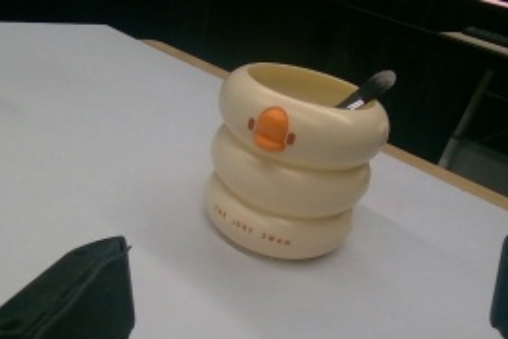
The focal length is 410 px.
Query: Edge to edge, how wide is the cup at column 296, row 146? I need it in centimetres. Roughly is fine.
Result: Looks like 10 centimetres.
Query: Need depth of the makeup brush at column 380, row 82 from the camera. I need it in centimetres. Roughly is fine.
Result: I'd estimate 24 centimetres.
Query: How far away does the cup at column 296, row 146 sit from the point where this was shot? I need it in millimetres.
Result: Depth: 211 millimetres.
